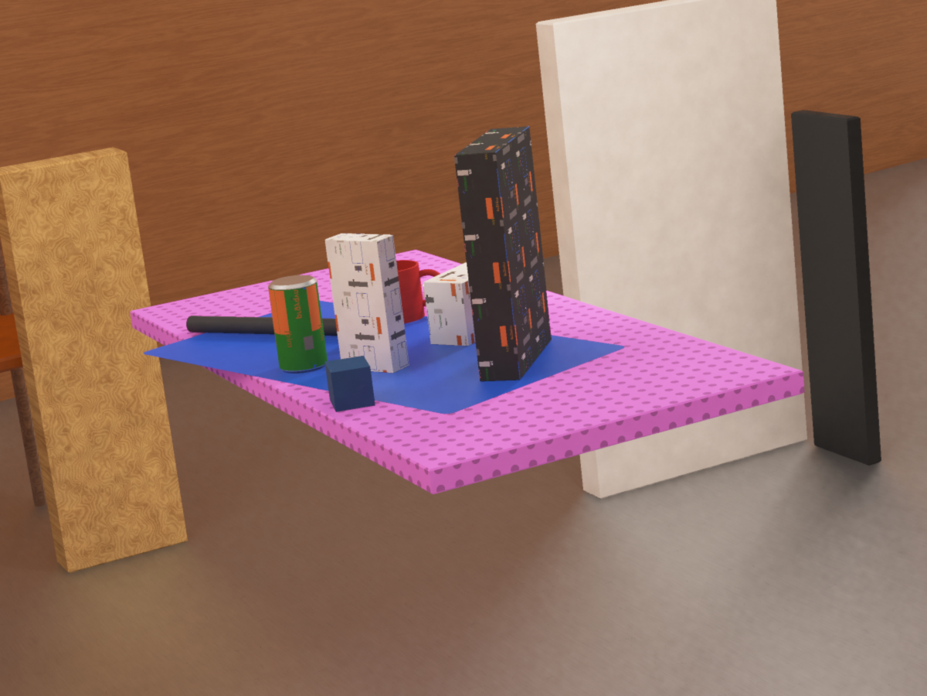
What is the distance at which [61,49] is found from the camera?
18.101 ft

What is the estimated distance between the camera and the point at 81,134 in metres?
5.588

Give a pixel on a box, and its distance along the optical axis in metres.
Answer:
[503, 252], 2.463 metres

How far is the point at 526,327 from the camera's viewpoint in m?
2.545

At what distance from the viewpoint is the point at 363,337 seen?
261.7cm

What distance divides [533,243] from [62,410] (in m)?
1.751

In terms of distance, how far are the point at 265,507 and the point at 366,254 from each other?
1923 mm

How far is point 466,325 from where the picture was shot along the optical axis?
2690 millimetres

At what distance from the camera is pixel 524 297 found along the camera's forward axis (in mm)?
2544

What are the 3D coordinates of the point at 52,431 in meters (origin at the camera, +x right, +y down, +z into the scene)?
(-0.844, 0.171, 4.067)

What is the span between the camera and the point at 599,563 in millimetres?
3858

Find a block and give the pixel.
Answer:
(350, 383)

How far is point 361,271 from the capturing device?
2587 millimetres

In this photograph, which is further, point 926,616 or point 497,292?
point 926,616

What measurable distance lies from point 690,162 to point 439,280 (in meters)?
1.574

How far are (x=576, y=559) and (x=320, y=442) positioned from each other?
112.3cm

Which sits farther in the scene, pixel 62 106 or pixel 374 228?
pixel 374 228

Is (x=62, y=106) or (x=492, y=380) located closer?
(x=492, y=380)

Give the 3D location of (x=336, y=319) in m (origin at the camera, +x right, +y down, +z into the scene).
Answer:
(-0.169, -0.038, 2.635)
